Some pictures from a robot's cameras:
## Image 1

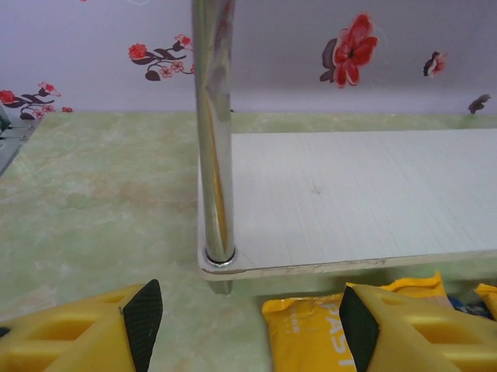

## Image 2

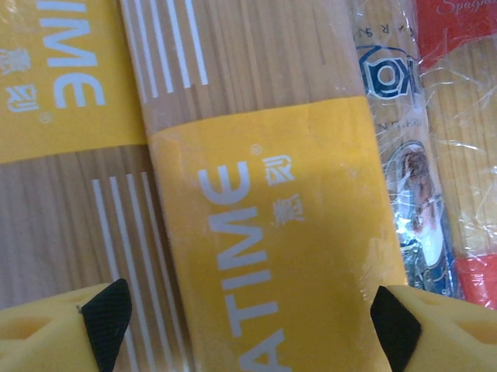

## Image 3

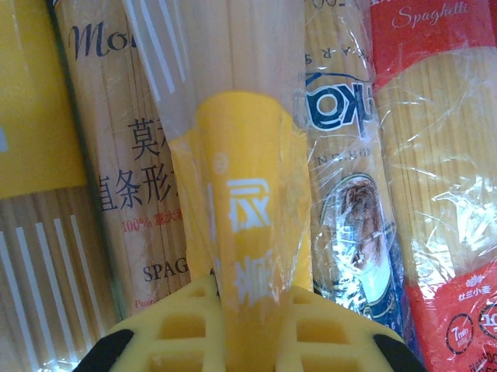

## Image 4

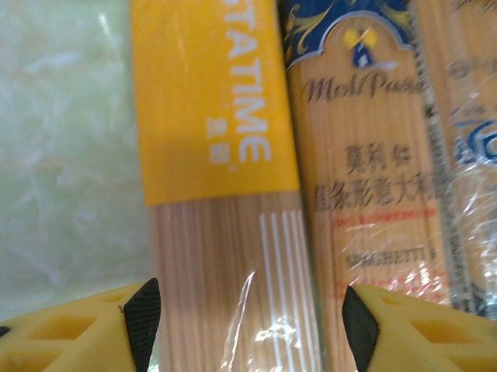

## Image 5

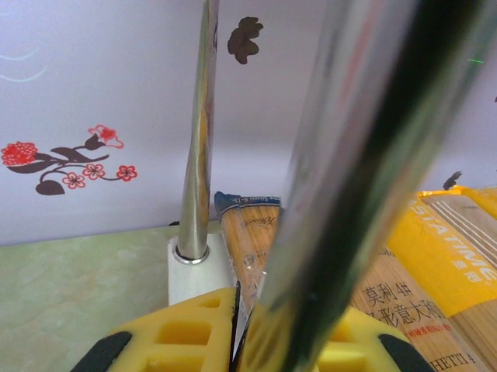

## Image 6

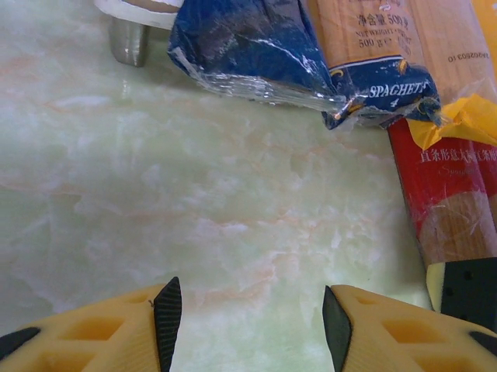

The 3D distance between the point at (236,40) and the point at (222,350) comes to 17 cm.
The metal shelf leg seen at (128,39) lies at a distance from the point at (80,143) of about 7 cm.
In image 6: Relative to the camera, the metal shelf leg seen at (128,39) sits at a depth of 18 cm.
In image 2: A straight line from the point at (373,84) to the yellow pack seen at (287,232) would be 8 cm long.
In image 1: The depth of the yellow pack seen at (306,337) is 26 cm.
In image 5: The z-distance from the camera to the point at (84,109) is 27 cm.
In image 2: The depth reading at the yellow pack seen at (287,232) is 10 cm.
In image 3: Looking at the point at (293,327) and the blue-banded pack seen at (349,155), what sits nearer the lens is the point at (293,327).
